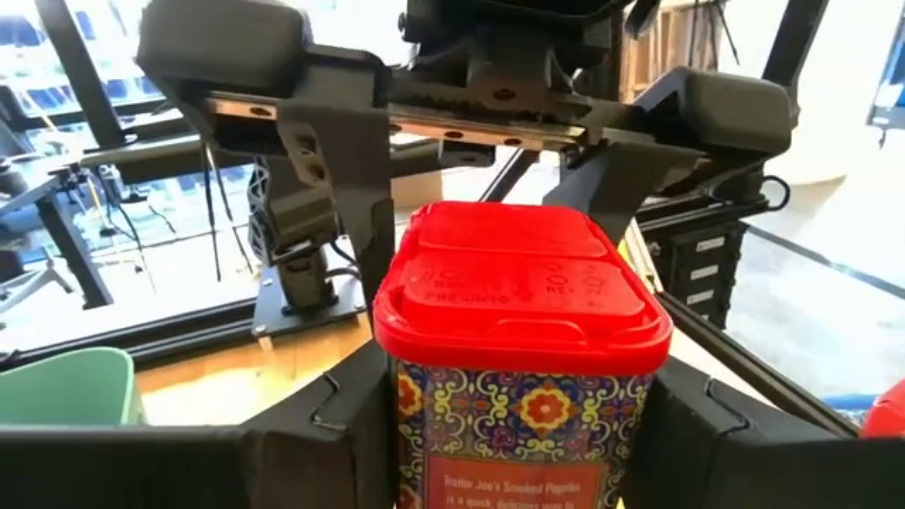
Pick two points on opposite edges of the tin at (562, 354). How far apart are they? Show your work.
Actual size ≈ 4.1 cm
Endpoints: (389, 354), (668, 354)
Apparent size = 668 - 389 = 279 px
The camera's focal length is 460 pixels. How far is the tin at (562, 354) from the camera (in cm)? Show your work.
Depth = focal length × actual size / apparent size = 460 × 4.1 / 279 = 6.8 cm
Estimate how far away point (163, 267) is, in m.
2.37
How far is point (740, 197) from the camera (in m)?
0.64
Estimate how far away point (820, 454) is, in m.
0.04
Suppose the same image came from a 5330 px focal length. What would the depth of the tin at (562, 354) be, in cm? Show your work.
Depth = focal length × actual size / apparent size = 5330 × 4.1 / 279 = 78.3 cm
